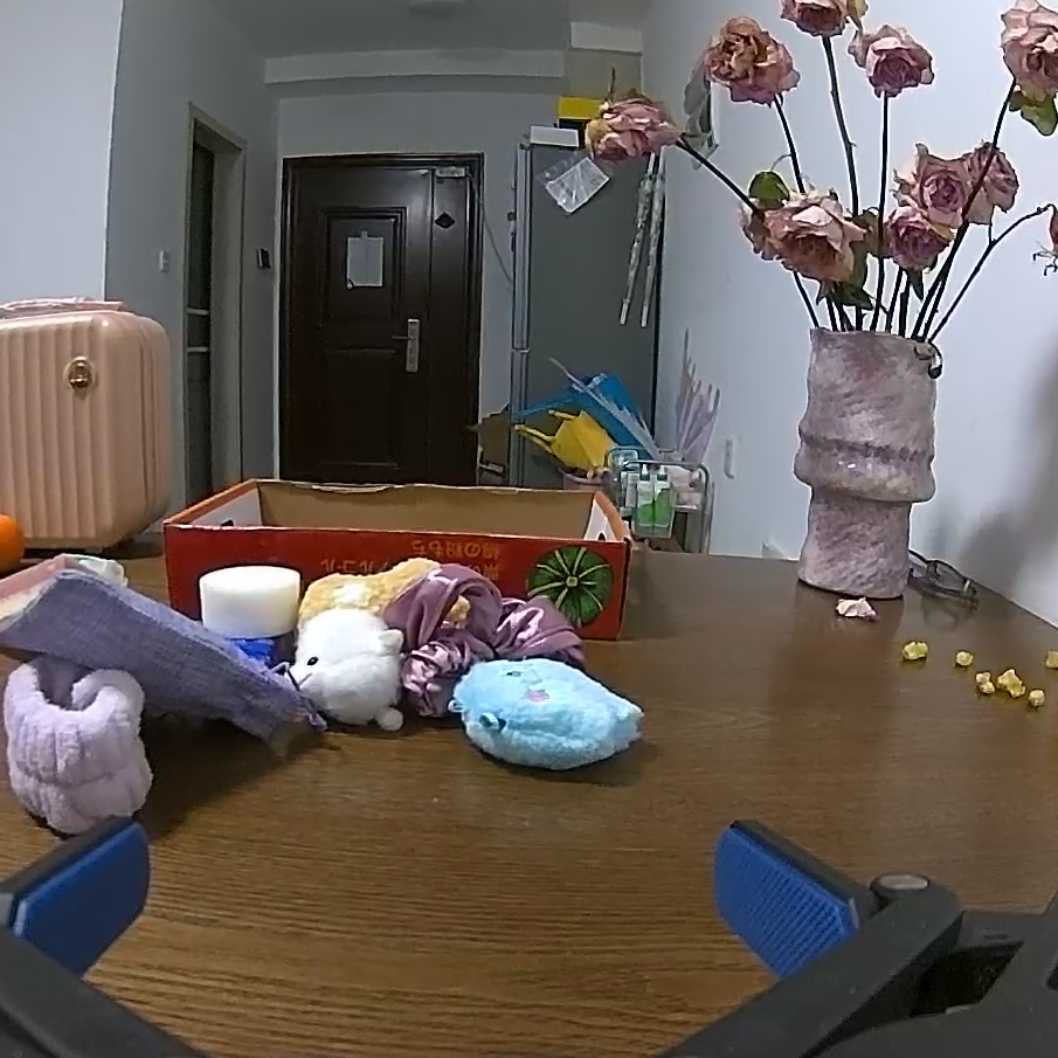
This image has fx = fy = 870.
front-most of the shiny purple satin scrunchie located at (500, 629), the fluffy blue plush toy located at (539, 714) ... fluffy blue plush toy
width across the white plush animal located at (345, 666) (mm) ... 56
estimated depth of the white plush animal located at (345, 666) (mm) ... 447
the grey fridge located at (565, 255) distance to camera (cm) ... 316
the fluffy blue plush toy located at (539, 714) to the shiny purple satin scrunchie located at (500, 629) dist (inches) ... 4
